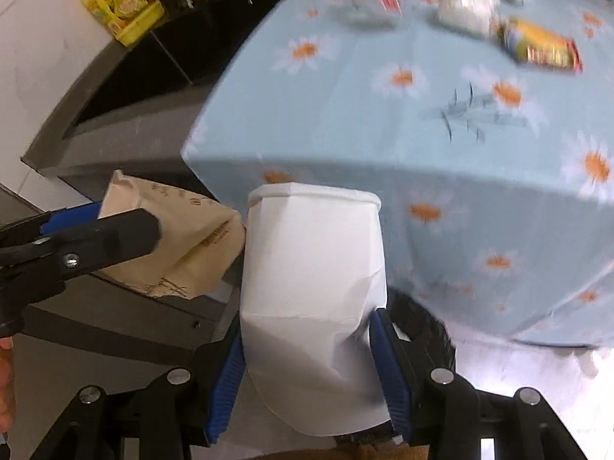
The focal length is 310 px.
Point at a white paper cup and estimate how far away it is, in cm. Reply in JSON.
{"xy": [311, 290], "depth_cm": 10.1}
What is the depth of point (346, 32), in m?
0.232
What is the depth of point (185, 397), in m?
0.069
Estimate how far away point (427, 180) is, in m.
0.160
